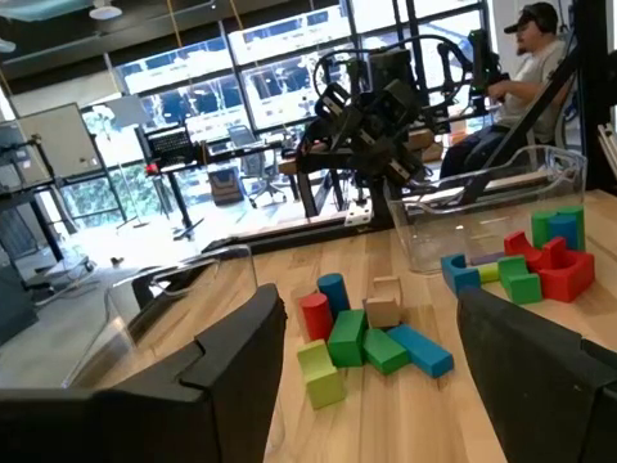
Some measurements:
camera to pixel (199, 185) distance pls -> 4283 mm
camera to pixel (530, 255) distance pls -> 467 mm
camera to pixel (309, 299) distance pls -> 440 mm
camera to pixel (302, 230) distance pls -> 857 mm
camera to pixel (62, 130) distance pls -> 4167 mm
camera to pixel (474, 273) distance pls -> 466 mm
